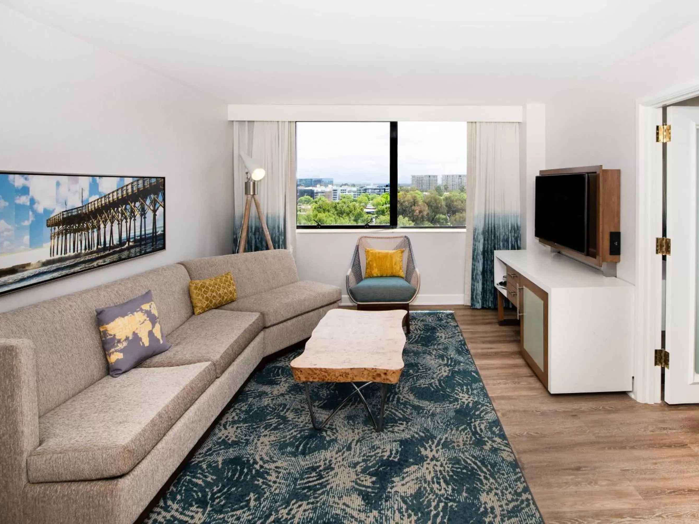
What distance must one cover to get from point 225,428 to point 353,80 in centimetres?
300

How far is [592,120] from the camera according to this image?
14.1 feet

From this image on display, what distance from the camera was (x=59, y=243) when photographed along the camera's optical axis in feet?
9.85

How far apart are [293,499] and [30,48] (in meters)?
2.64

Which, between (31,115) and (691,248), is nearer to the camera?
(31,115)

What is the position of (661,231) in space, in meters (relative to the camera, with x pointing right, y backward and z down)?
(1.96, -3.42, -0.19)

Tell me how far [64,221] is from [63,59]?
935 millimetres

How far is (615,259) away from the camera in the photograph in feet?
12.3

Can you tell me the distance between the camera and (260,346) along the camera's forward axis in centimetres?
410

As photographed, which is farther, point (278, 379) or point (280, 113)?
point (280, 113)

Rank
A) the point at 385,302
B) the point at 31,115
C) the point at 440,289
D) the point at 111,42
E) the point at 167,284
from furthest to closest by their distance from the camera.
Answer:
the point at 440,289 → the point at 385,302 → the point at 167,284 → the point at 111,42 → the point at 31,115

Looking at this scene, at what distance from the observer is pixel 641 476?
2.62m

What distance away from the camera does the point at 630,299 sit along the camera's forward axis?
3575 millimetres

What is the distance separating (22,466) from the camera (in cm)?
195

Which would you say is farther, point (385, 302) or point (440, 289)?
point (440, 289)

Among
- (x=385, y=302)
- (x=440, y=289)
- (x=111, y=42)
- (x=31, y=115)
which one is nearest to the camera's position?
(x=31, y=115)

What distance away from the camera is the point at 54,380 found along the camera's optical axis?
8.07 ft

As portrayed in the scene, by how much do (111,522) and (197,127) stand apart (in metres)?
3.89

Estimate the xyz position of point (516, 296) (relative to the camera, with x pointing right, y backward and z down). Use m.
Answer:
(1.46, -4.72, 0.30)

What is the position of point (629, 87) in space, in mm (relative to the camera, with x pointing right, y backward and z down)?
(1877, -3638, -1173)

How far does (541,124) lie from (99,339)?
4.88 m

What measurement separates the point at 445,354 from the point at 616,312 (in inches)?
56.0

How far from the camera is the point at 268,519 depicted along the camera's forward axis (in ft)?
7.40
